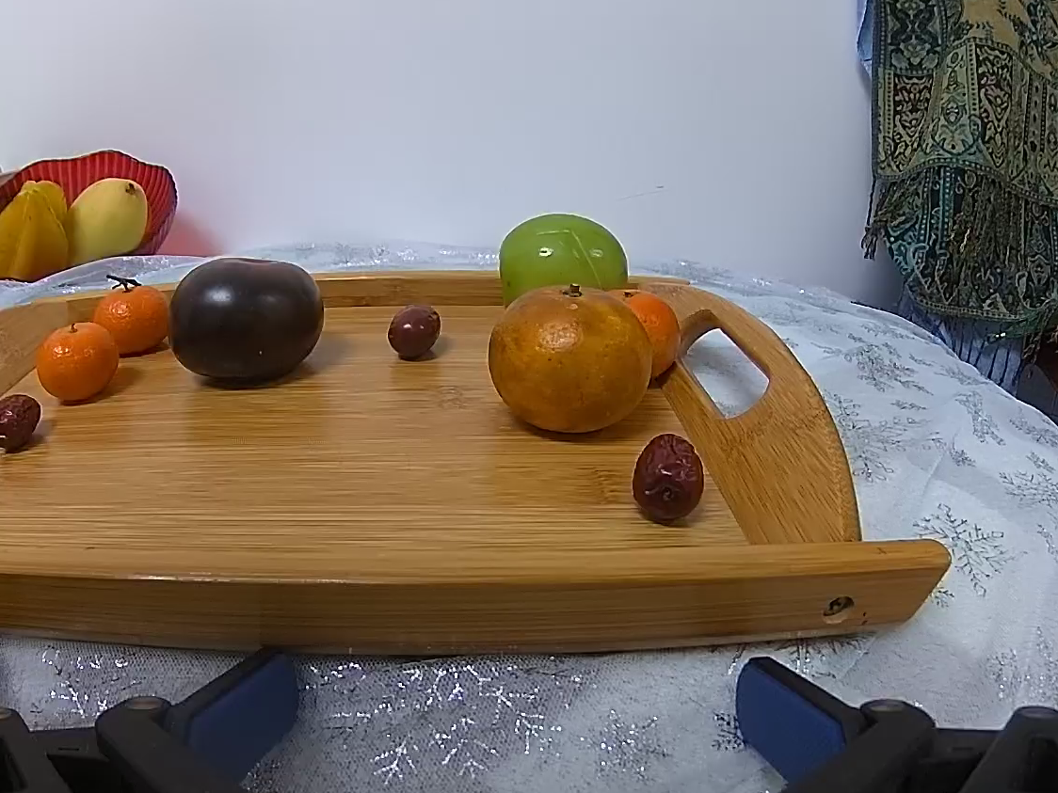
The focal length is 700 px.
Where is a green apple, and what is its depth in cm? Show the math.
Location: (553, 248)
Endpoints: (499, 263), (620, 246)
Apparent span = sqrt((620 - 499)^2 + (263 - 246)^2) = 122 px
Real span ≈ 5.3 cm
Depth = focal length * real span / apparent span = 700 * 5.3 / 122 = 30.4 cm
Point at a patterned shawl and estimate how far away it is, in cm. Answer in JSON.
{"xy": [993, 20], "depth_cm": 42.7}
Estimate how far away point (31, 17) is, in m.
0.507
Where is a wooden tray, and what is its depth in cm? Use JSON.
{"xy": [360, 503], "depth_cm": 19.8}
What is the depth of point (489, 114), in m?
0.618
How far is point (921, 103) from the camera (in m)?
0.539
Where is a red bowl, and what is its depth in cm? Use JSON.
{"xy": [72, 172], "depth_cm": 55.3}
